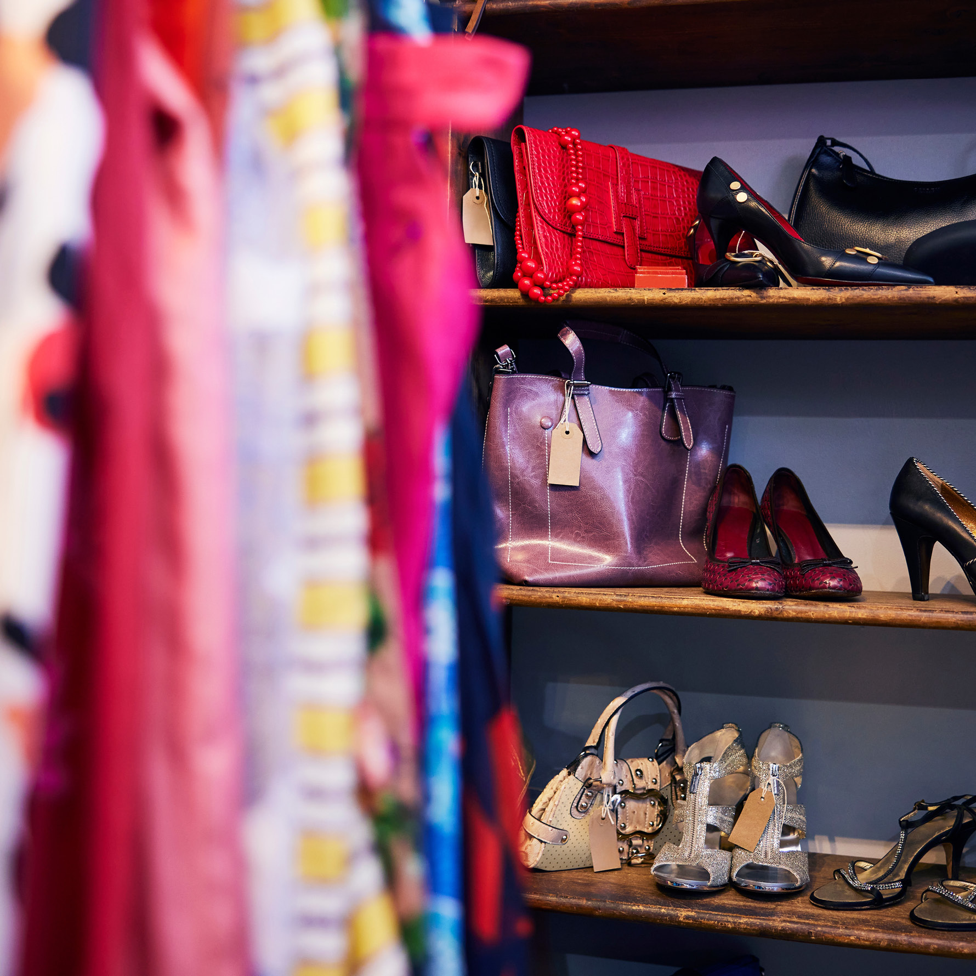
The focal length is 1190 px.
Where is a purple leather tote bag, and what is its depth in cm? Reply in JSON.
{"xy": [615, 472], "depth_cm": 116.5}
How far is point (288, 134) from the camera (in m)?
0.62
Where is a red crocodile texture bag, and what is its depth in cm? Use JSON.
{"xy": [613, 210], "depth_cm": 118.0}
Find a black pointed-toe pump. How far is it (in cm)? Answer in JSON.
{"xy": [784, 240], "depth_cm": 110.8}
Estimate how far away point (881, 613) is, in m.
1.05
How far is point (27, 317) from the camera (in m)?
0.56
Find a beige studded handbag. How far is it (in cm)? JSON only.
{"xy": [609, 794], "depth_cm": 116.9}
